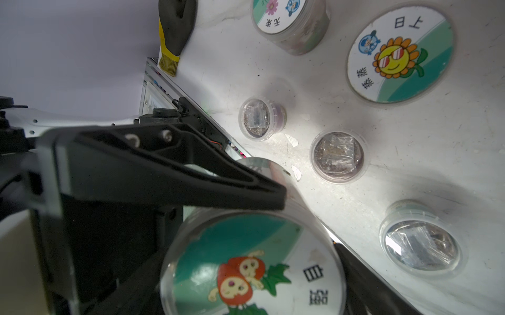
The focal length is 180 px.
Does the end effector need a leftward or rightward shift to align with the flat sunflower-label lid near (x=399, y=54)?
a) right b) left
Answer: a
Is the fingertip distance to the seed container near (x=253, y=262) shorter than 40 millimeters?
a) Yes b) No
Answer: a
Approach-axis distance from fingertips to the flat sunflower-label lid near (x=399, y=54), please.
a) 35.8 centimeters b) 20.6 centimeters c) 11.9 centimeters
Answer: c
